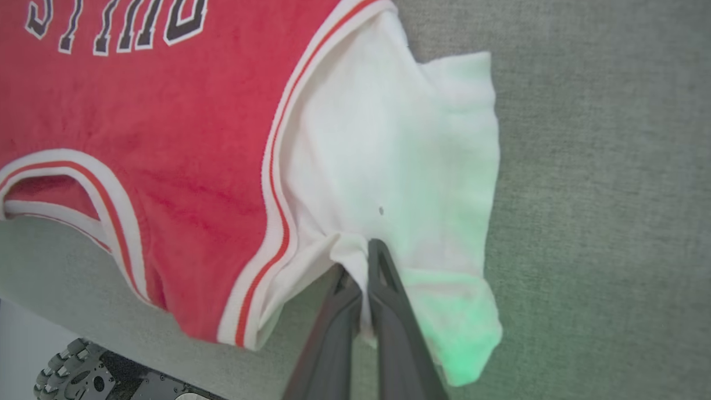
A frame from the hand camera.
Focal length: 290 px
Depth reading at point (419, 235)? Use cm. roughly 10.4 centimetres
Depth reading at point (229, 103)? Use cm. roughly 14.7 centimetres
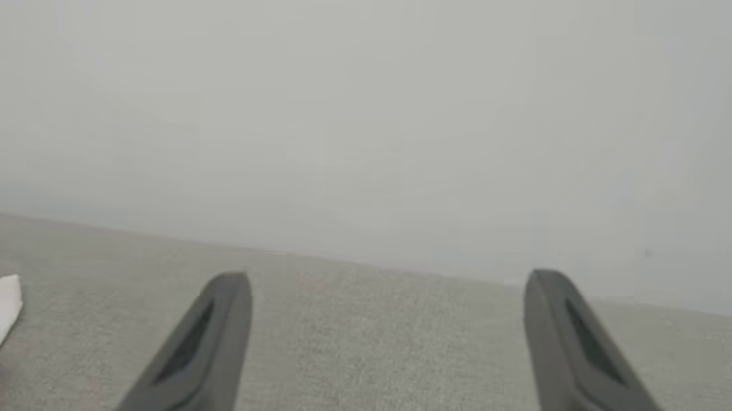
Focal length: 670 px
Depth reading at point (302, 403)? Use cm. roughly 32.6 centimetres
Depth reading at point (11, 231)? Use cm. roughly 47.8 centimetres
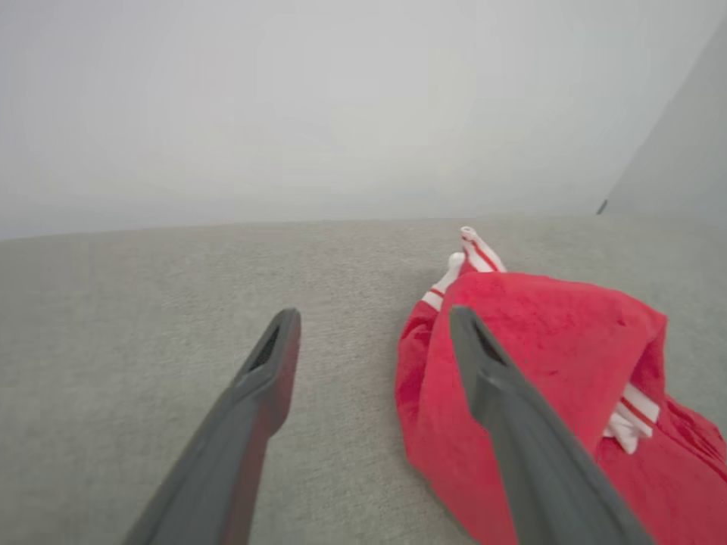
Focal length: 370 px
Depth reading at point (698, 496)? Use cm. roughly 20.9 centimetres
Depth reading at point (203, 397)? Use cm. roughly 23.7 centimetres
